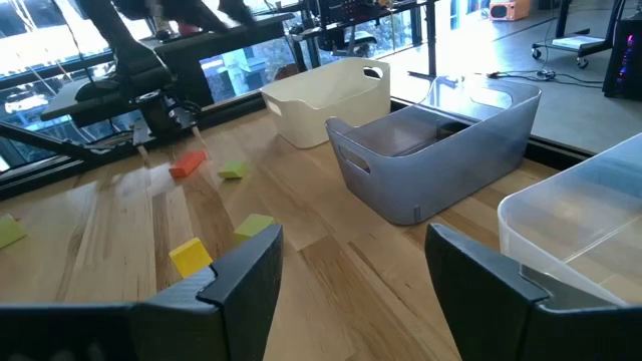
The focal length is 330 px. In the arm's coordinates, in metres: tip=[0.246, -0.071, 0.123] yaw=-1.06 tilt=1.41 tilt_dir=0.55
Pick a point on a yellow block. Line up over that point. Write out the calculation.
Yellow block: at (191, 257)
Going straight down, the gripper lands: below the image
Offset right in the image ≈ -0.167 m
Offset up in the image ≈ 0.144 m
Image right, in the arm's axes = (cos(yaw), sin(yaw)) = (cos(-1.06), sin(-1.06)) = (0.489, -0.872)
Image up, in the arm's axes = (-sin(yaw), cos(yaw)) = (0.872, 0.489)
Move = offset right · image right + offset up · image up = -0.167 · (0.489, -0.872) + 0.144 · (0.872, 0.489) = (0.044, 0.216) m
Goal = tip + move = (0.246, -0.071) + (0.044, 0.216) = (0.290, 0.145) m
Distance to move = √(0.044² + 0.216²) = 0.220 m
Lined up to begin with (within 0.02 m)? 0.220 ≥ 0.02, so no
